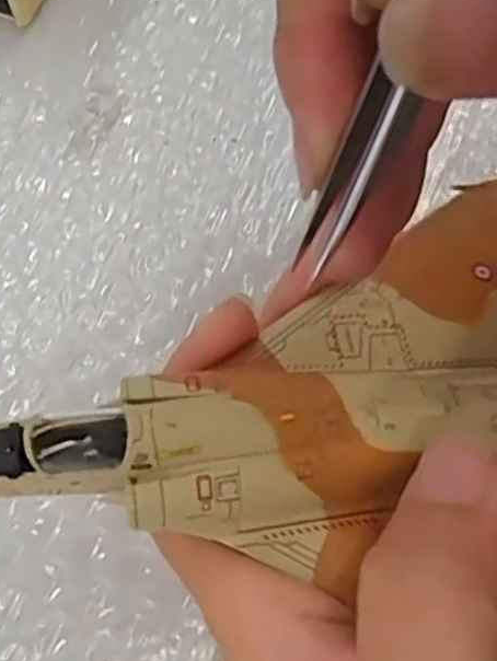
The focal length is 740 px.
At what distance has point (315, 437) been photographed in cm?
13.2

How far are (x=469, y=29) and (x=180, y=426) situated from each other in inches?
2.97

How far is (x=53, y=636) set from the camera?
6.59 inches

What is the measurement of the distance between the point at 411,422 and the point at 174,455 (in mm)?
43

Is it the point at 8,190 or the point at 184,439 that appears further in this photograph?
the point at 8,190

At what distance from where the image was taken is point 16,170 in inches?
7.97

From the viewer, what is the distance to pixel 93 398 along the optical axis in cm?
18.5

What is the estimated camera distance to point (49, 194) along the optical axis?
0.659ft

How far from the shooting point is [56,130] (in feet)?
0.679

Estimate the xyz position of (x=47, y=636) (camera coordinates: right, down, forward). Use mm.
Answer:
(-45, 69, 167)

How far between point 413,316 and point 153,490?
69 mm

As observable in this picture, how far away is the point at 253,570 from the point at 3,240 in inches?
4.48

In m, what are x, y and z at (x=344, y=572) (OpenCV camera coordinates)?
(0.017, 0.043, 0.136)

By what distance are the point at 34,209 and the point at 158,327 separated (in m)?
0.049

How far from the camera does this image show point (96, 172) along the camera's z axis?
204mm

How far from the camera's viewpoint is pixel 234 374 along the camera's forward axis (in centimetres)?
13.8

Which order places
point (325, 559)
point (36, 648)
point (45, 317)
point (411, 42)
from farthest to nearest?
point (45, 317)
point (36, 648)
point (325, 559)
point (411, 42)

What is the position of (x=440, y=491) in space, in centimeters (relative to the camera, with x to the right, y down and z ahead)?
(2.8, 2.4, 11.6)

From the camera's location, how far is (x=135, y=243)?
0.651 ft

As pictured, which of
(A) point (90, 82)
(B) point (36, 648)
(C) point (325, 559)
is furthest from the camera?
(A) point (90, 82)

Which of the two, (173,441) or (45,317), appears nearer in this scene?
(173,441)

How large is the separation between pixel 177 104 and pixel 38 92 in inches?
1.64

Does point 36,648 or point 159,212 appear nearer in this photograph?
point 36,648
